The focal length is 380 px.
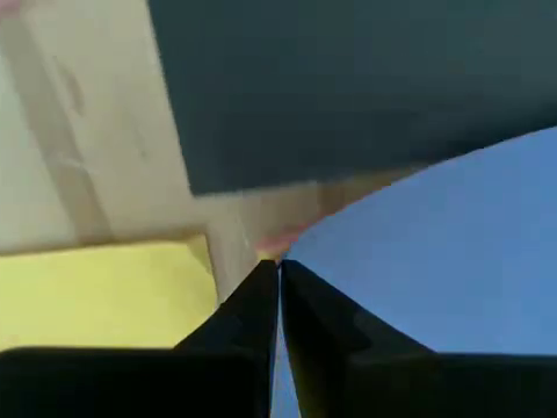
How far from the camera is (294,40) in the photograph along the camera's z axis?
140 mm

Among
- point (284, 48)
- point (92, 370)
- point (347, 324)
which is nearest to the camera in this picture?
point (92, 370)

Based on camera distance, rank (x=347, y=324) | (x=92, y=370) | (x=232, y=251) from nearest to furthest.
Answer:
(x=92, y=370) → (x=347, y=324) → (x=232, y=251)

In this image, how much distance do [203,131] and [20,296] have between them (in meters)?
0.116

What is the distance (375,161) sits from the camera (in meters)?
0.166

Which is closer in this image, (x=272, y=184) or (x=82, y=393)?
(x=82, y=393)

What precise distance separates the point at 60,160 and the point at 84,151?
0.010 m

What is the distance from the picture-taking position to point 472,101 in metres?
0.161

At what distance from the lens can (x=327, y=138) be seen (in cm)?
15.8

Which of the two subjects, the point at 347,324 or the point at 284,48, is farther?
the point at 284,48

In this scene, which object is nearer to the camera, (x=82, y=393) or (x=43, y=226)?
(x=82, y=393)

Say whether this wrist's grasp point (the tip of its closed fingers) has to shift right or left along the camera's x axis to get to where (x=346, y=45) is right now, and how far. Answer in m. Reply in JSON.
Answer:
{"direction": "right", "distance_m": 0.025}

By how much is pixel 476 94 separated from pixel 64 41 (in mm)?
160

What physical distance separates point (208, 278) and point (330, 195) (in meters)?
0.068

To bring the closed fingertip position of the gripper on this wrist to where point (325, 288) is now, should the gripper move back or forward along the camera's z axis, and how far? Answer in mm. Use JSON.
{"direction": "back", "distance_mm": 26}

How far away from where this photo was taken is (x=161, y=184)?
0.505 ft

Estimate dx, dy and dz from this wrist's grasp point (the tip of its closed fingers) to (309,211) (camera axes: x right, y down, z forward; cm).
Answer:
(1.3, -1.9, 6.1)

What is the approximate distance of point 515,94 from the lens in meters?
0.162

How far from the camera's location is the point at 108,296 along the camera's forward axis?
171mm

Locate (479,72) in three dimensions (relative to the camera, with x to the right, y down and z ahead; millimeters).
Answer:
(79, -54, 156)

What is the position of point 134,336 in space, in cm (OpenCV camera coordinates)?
(-7.3, 6.4, 18.3)

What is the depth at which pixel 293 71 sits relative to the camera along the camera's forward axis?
0.475 ft

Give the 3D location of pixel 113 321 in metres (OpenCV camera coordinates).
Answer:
(-0.081, 0.055, 0.177)

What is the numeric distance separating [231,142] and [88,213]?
68mm

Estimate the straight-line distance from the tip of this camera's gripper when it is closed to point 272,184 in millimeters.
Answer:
61

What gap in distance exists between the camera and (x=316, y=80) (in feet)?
0.485

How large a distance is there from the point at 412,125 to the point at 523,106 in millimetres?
47
